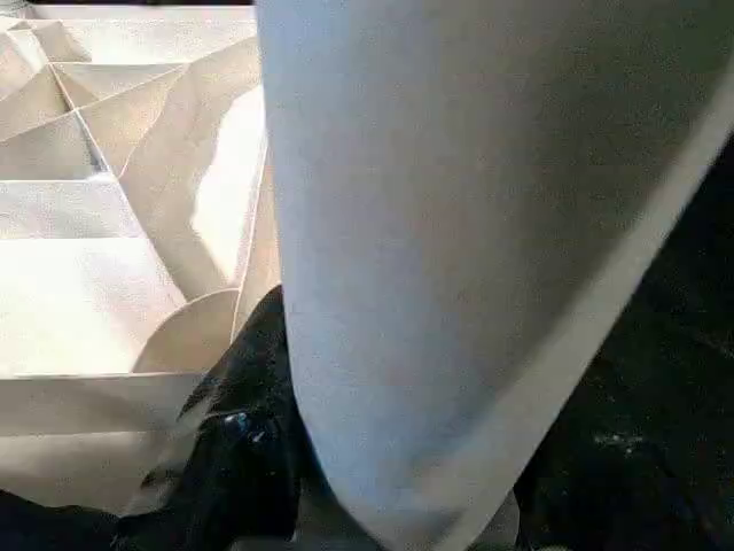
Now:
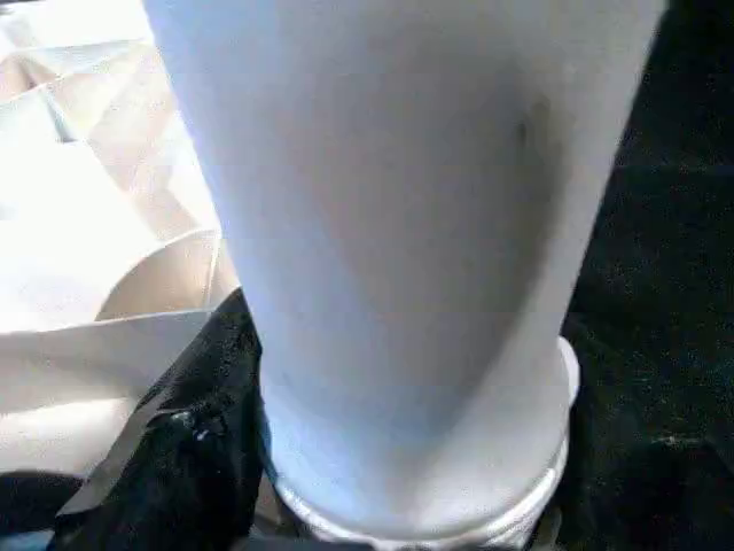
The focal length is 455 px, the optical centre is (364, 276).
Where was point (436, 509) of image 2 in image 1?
out of view
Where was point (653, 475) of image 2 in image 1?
on the gripper
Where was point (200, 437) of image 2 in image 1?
on the gripper
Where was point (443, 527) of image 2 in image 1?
out of view
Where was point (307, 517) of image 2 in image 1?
out of view
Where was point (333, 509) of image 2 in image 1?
out of view
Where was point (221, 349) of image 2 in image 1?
on the gripper
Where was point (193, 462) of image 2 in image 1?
on the gripper
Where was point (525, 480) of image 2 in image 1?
out of view
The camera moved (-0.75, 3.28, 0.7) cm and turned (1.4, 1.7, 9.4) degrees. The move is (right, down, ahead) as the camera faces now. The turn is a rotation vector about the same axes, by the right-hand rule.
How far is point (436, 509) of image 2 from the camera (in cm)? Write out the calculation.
In image 1: out of view, so can't triangulate
Estimated depth ≈ 7.1 cm
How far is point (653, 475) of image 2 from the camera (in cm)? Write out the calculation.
In image 1: it moves with the camera, so can't triangulate
Estimated depth ≈ 6.1 cm
